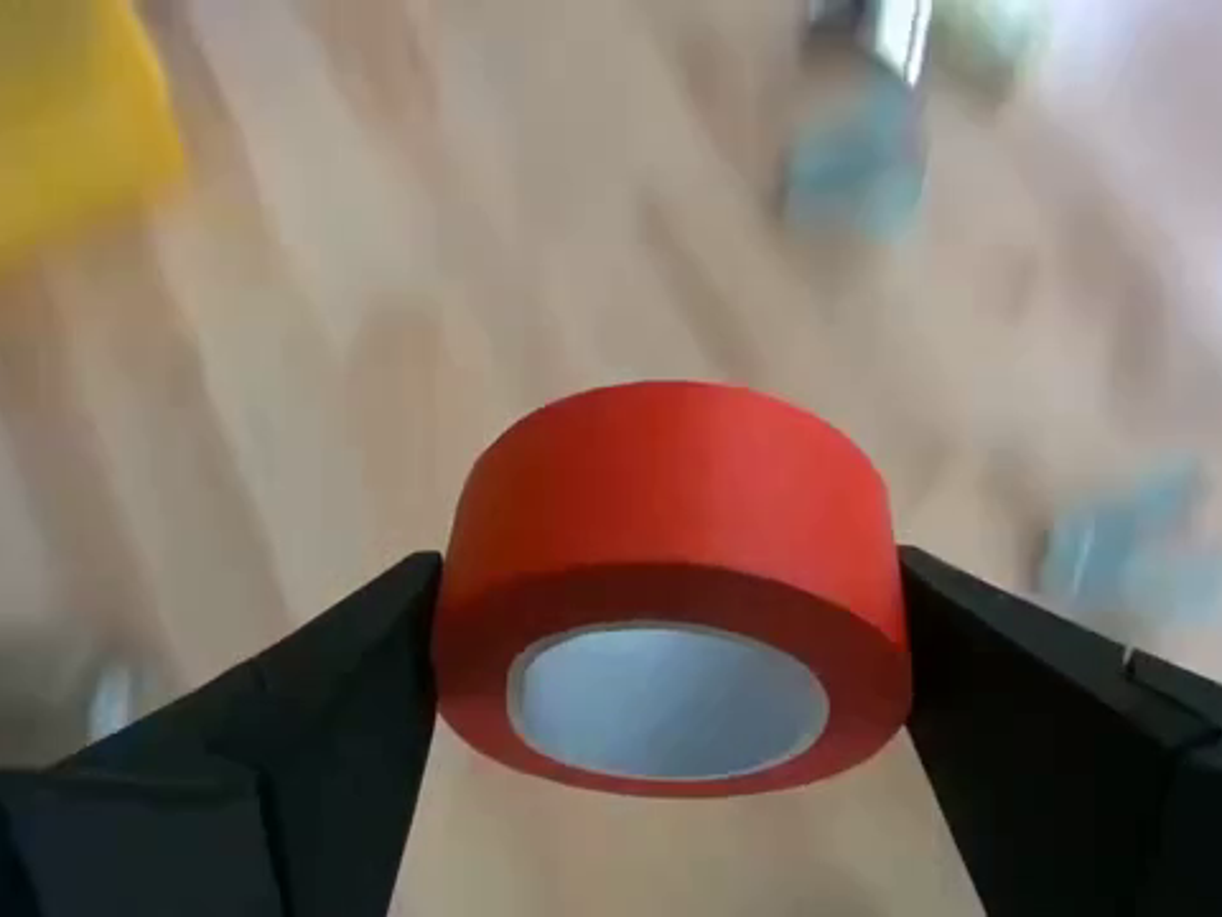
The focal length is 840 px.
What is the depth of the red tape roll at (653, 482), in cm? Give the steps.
Real size ≈ 4.8 cm
Edge pixels: (441, 589), (899, 589)
Size in pixels = 899 - 441 = 458 px
Distance = focal length * real size / size in pixels = 840 * 4.8 / 458 = 8.8 cm
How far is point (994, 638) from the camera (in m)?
0.079
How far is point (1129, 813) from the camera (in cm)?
6.3
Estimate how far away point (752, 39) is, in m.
0.363
